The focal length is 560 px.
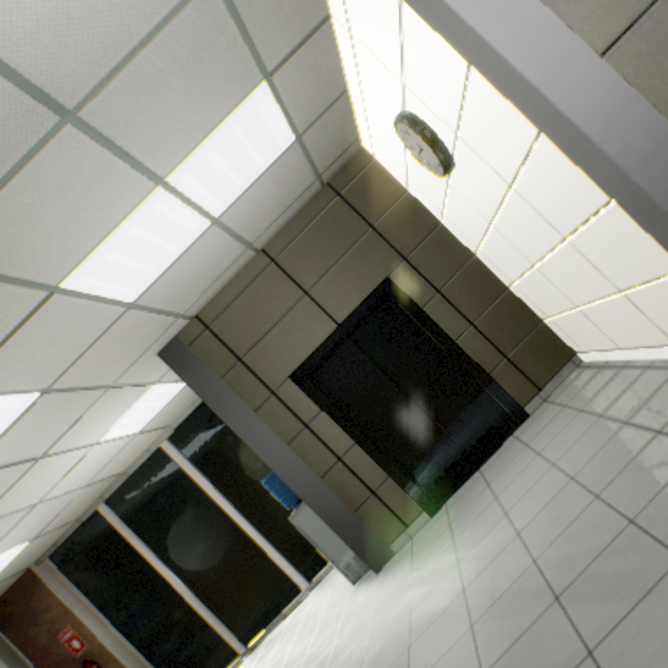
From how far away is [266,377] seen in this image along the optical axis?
6.14m

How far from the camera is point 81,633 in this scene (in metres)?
9.11

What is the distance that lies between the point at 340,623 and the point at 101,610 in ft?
17.9

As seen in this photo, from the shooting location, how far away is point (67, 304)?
4.28 metres

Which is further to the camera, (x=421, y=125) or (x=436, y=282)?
(x=436, y=282)

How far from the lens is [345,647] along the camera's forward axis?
4.70 meters

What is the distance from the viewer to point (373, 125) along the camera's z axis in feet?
16.9

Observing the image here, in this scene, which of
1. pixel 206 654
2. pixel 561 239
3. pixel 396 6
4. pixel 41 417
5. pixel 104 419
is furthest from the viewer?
pixel 206 654

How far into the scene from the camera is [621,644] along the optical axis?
1886 millimetres

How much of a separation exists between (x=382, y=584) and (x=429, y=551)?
2.48 ft

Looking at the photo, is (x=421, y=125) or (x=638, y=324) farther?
(x=421, y=125)

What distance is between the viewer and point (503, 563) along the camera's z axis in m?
3.32

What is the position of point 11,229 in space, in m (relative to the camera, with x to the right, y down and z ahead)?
(-1.69, -0.56, 3.29)

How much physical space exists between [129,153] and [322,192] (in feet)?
9.50

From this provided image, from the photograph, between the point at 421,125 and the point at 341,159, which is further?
the point at 341,159

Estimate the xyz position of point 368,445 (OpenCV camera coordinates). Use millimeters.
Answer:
(391, 1176, 5907)

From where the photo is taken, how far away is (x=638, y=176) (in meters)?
2.32

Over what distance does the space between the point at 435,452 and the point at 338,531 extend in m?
1.30

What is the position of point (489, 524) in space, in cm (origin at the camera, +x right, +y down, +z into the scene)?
(118, 143, 408)

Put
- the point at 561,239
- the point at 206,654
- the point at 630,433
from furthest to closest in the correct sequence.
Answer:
the point at 206,654
the point at 561,239
the point at 630,433

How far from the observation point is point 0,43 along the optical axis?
8.00 ft

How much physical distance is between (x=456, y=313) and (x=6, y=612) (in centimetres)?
841

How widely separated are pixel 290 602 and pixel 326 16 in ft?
26.4
